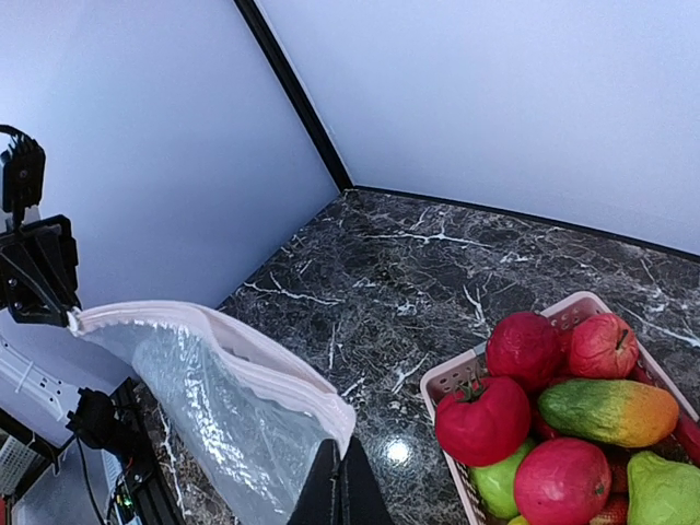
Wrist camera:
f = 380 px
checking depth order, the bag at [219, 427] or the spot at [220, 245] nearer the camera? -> The bag at [219, 427], by the look of it.
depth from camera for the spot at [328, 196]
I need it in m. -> That's 0.967m.
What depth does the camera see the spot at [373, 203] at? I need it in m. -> I'd say 0.817m.
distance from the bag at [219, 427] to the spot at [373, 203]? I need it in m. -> Best guess: 0.716m.
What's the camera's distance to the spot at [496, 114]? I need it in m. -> It's roughly 0.512m from the lens.
